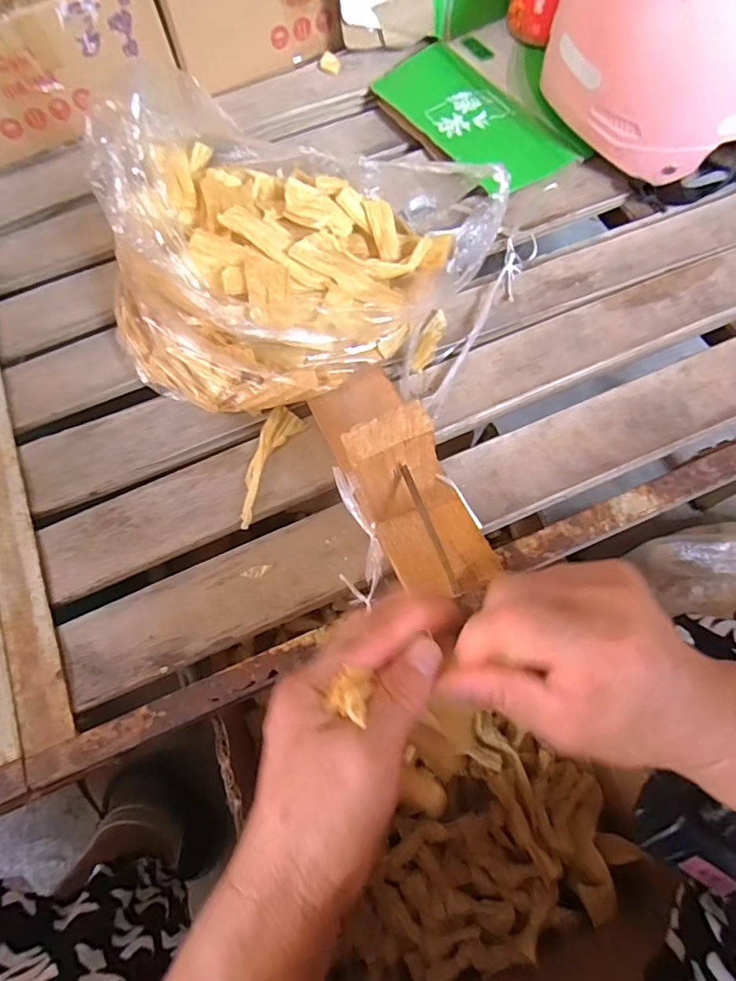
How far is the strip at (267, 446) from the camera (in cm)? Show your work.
Endpoints: (299, 417), (240, 526)
Actual size ~ 9.0 cm
Apparent size = sqrt((299 - 240)**2 + (526 - 417)**2) = 124 px
Focal length ~ 530 px
Distance = focal length * actual size / apparent size = 530 * 9.0 / 124 = 38.5 cm
